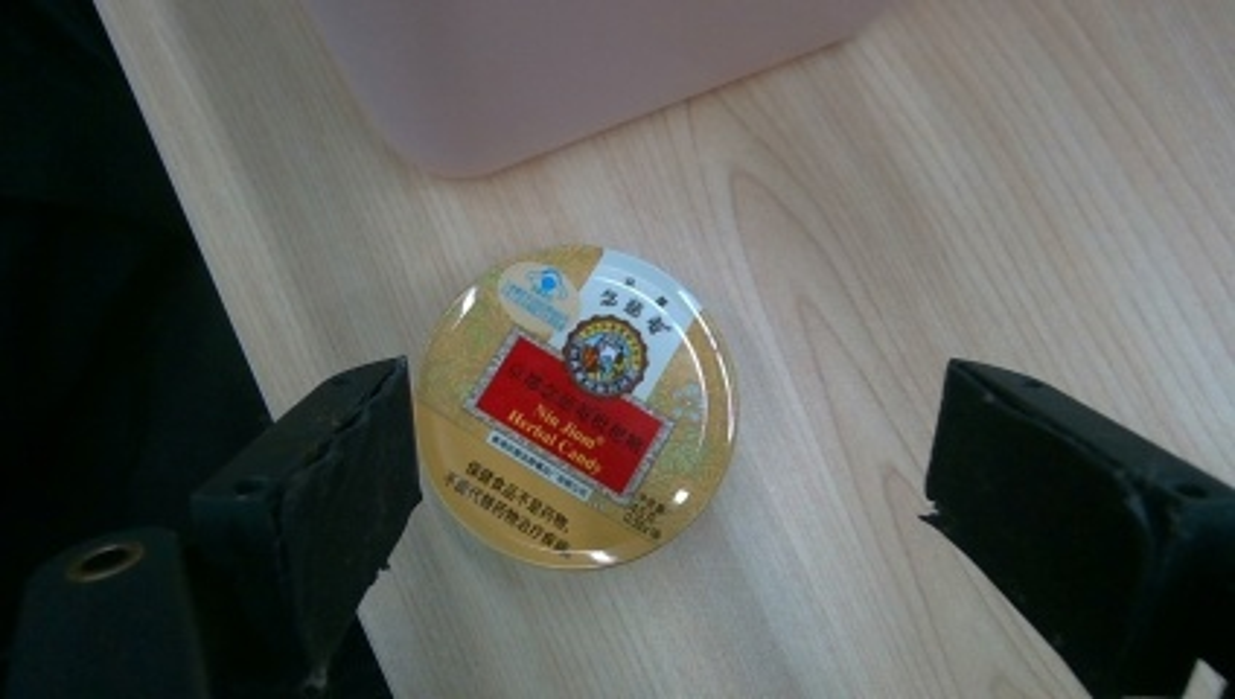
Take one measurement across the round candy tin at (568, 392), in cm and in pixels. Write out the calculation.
True size ≈ 6.8 cm
Edges: (524, 260), (624, 561)
Apparent size = √((624 − 524)² + (561 − 260)²) = 317 px
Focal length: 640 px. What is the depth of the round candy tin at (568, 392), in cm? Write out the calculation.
Distance = focal length × true size ÷ apparent size = 640 × 6.8 ÷ 317 = 13.7 cm
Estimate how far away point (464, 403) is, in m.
0.135
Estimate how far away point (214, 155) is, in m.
0.158
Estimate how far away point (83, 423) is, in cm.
20.3
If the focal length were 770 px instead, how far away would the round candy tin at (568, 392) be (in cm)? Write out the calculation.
Distance = focal length × true size ÷ apparent size = 770 × 6.8 ÷ 317 = 16.5 cm
